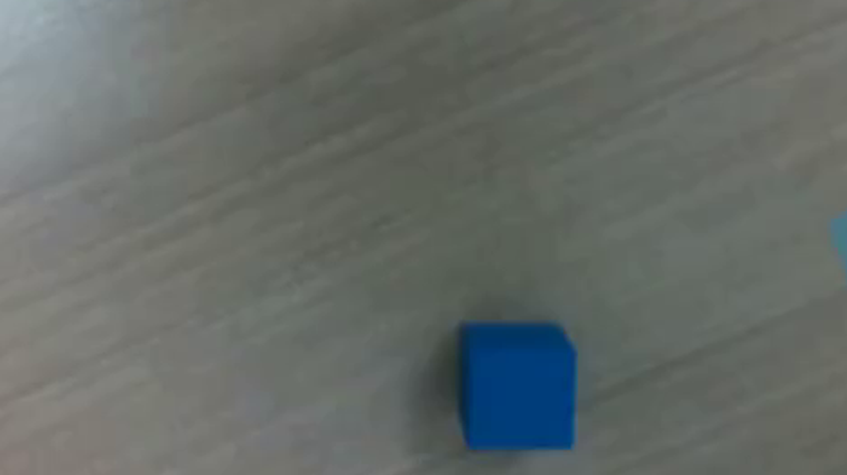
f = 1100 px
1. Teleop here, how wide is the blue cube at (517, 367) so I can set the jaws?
About 2.7 cm.
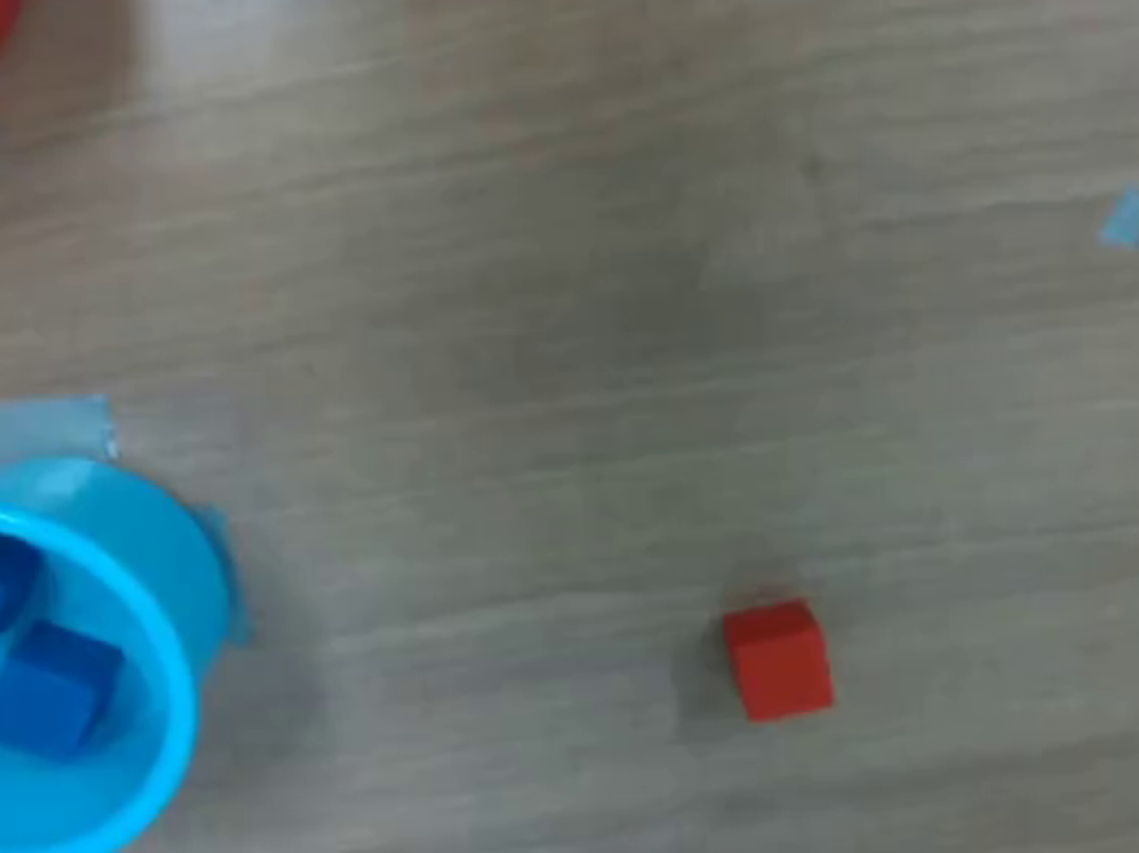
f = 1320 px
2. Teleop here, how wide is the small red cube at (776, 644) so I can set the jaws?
About 2.6 cm.
